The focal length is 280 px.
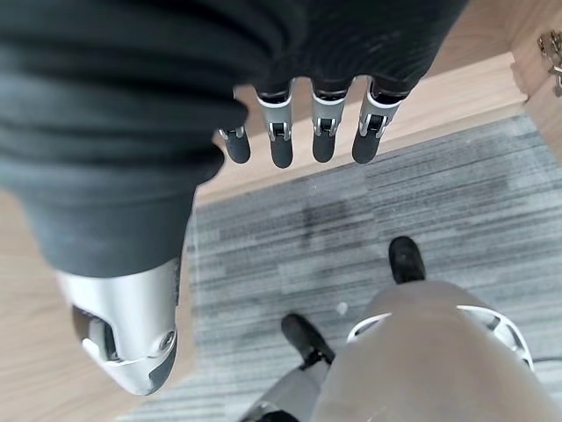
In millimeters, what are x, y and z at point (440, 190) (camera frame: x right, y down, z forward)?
(382, -77, 620)

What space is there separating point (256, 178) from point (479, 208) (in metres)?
0.496

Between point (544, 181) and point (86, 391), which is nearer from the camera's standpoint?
point (86, 391)

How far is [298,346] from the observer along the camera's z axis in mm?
628

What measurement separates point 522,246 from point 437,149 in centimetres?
26.2

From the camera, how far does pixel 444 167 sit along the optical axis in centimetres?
62.4

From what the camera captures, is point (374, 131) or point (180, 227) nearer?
point (180, 227)

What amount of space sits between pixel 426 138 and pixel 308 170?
26.8 centimetres

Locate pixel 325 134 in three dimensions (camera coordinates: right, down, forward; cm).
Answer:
(3.5, -5.6, 17.2)

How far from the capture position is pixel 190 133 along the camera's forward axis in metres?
0.058

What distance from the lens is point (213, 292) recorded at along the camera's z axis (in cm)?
74.4

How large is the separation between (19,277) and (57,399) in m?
0.213

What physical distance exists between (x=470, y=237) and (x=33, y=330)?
2.613ft

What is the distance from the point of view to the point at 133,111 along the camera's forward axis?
0.048 meters

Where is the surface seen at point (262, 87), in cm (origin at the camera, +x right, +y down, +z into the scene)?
(-0.3, -6.0, 12.2)

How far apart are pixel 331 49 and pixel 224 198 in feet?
2.273

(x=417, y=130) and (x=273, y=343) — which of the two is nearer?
(x=417, y=130)

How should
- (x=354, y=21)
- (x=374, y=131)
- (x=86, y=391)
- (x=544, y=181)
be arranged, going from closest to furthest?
1. (x=354, y=21)
2. (x=374, y=131)
3. (x=86, y=391)
4. (x=544, y=181)

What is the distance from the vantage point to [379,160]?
66.8 centimetres

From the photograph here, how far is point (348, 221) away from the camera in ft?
2.197

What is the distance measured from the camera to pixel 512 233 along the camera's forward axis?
0.569 metres

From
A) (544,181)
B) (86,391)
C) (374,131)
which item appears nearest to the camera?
(374,131)

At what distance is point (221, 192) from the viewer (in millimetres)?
726
